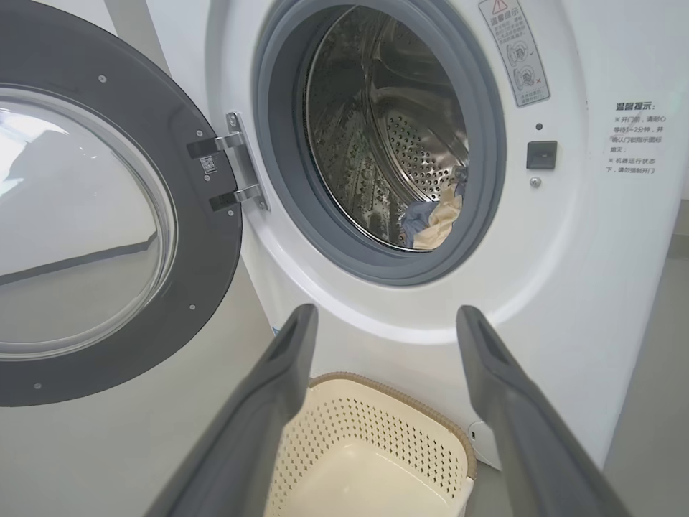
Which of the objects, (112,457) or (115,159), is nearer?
(115,159)

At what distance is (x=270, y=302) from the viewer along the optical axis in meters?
0.675

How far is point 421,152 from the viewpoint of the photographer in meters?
0.759

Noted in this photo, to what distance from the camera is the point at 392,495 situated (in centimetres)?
50.7

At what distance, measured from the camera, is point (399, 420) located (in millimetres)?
512

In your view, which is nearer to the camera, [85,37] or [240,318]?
[85,37]

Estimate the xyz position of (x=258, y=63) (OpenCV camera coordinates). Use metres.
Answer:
(-0.102, -0.229, 0.441)

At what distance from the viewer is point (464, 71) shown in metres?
0.290

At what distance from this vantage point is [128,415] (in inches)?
30.70

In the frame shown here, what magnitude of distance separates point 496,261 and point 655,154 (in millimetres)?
159

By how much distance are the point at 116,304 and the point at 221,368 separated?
44.4 cm

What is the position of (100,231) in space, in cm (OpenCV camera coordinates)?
(-29.2, -3.1, 44.6)

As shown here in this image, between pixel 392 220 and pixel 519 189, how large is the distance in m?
0.391

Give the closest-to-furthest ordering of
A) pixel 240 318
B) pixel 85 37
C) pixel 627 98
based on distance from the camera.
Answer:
1. pixel 627 98
2. pixel 85 37
3. pixel 240 318

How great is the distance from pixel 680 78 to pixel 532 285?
185 millimetres

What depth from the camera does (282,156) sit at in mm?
514

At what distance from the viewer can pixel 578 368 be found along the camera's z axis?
0.318 m
